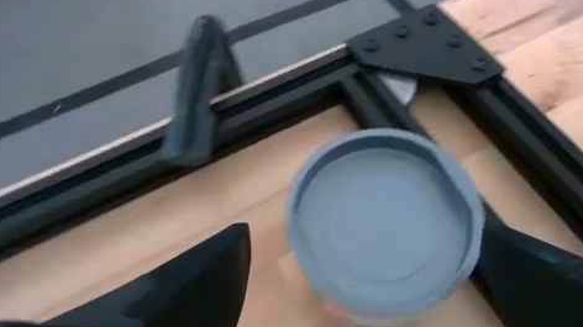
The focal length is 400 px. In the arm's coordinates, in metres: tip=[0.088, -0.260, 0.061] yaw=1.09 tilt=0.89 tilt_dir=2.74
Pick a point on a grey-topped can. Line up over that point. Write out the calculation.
Grey-topped can: pixel (383, 227)
Where the gripper would land: (375, 268)
Gap right in the picture ≈ 0.003 m
Gap up in the picture ≈ 0.014 m
Picture right, in the arm's axes = (cos(yaw), sin(yaw)) = (cos(1.09), sin(1.09)) = (0.462, 0.887)
Picture up, in the arm's axes = (-sin(yaw), cos(yaw)) = (-0.887, 0.462)
Move = gap right × picture right + gap up × picture up = 0.003 × (0.462, 0.887) + 0.014 × (-0.887, 0.462) = (-0.011, 0.009) m
Target = tip + move = (0.088, -0.260) + (-0.011, 0.009) = (0.077, -0.251) m
Length of the move = √((-0.011)² + 0.009²) = 0.014 m
Lined up already (within 0.02 m)? 0.014 < 0.02, so yes
